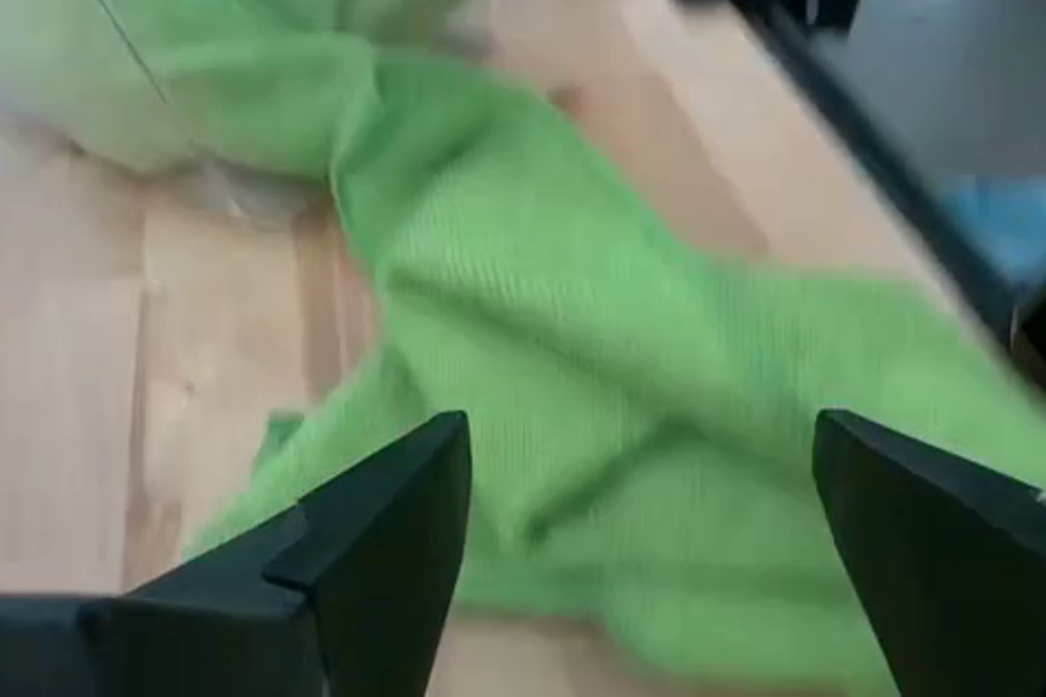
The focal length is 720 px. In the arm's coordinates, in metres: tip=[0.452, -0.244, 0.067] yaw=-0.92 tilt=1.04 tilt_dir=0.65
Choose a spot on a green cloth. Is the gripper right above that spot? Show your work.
Green cloth: at (641, 360)
Going straight down, the gripper lands at: (629, 553)
Offset right in the picture ≈ 0.002 m
Offset up in the picture ≈ 0.026 m
Picture right, in the arm's axes = (cos(yaw), sin(yaw)) = (cos(-0.92), sin(-0.92)) = (0.606, -0.796)
Picture up, in the arm's axes = (-sin(yaw), cos(yaw)) = (0.796, 0.606)
Move = offset right × picture right + offset up × picture up = 0.002 × (0.606, -0.796) + 0.026 × (0.796, 0.606) = (0.022, 0.014) m
New position = tip + move = (0.452, -0.244) + (0.022, 0.014) = (0.474, -0.230) m
Distance to move = √(0.022² + 0.014²) = 0.026 m
Lined up (within 0.02 m)? 0.026 ≥ 0.02, so no
